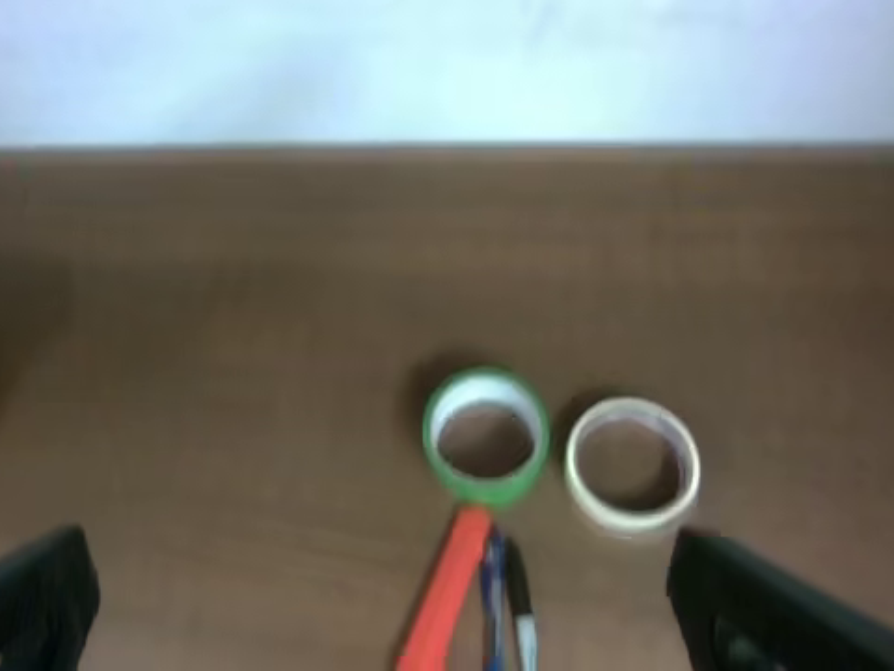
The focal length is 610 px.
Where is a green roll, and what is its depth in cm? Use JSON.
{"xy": [481, 388], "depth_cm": 46.8}
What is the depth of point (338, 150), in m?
0.637
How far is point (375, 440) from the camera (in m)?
0.494
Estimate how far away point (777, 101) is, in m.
0.513
